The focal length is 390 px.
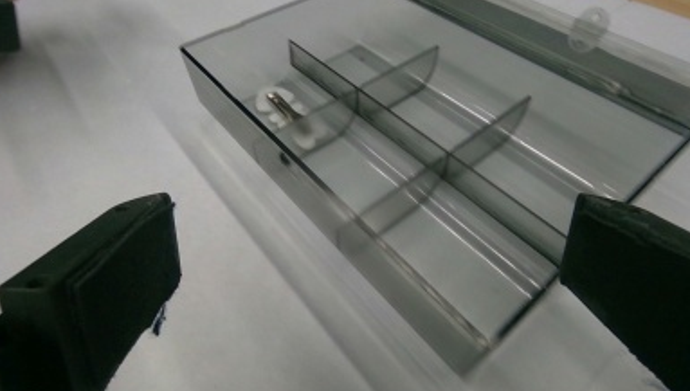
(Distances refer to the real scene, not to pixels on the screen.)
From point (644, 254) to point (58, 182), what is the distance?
0.23 meters

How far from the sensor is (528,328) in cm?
14.5

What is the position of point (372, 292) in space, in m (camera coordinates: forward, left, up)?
(0.154, -0.010, -0.038)

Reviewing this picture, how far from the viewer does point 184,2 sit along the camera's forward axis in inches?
12.04

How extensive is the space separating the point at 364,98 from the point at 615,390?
152 millimetres

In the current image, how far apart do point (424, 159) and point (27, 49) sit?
28.5 centimetres

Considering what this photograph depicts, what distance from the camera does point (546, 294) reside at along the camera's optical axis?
150 mm

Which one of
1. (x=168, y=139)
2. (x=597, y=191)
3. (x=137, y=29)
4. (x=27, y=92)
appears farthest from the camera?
(x=137, y=29)

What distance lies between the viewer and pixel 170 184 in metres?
0.19

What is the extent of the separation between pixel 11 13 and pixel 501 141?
22.8cm

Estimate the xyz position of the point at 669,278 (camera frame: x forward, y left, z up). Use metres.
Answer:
(0.063, -0.051, -0.013)

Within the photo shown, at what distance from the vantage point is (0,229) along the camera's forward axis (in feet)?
0.57

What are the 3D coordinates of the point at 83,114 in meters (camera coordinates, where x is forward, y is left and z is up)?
(0.224, 0.153, 0.047)

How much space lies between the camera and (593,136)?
0.21 m

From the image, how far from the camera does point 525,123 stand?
213 millimetres

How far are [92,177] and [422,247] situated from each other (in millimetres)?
165

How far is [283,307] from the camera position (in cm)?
15.1

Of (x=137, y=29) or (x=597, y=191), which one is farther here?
(x=137, y=29)

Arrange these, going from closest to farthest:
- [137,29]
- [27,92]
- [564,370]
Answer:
[564,370]
[27,92]
[137,29]

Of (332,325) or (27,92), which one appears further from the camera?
(27,92)

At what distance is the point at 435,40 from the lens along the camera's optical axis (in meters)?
0.26

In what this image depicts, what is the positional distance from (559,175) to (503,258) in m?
0.06

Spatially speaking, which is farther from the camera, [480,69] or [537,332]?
[480,69]
